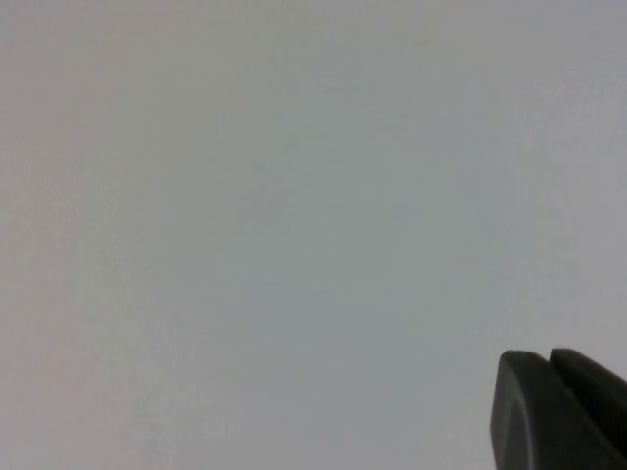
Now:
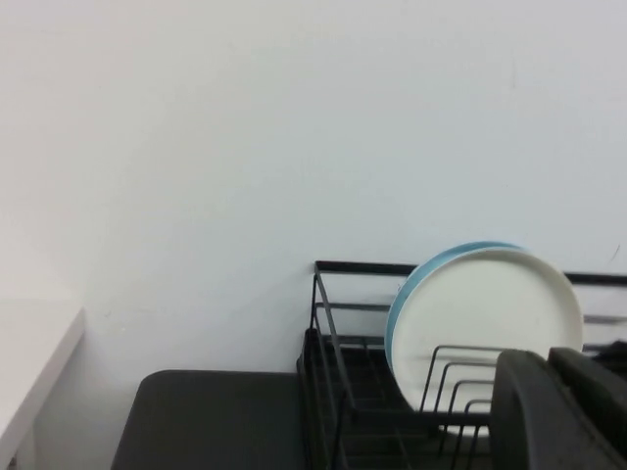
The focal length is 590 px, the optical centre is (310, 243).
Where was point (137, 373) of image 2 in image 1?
out of view
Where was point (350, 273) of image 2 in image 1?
out of view
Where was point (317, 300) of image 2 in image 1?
out of view
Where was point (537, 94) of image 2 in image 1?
out of view
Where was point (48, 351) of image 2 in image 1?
out of view
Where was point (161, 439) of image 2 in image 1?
out of view
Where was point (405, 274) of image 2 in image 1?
out of view
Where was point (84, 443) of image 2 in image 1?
out of view
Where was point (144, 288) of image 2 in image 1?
out of view
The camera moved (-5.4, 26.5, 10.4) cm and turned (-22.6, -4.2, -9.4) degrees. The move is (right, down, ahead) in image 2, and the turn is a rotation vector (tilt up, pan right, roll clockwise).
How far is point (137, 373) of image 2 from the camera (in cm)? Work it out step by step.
Same point in image 1: out of view, so can't triangulate
Depth ≈ 77.0 cm
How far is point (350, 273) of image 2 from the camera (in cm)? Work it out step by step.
Same point in image 1: out of view, so can't triangulate
Depth ≈ 74.9 cm
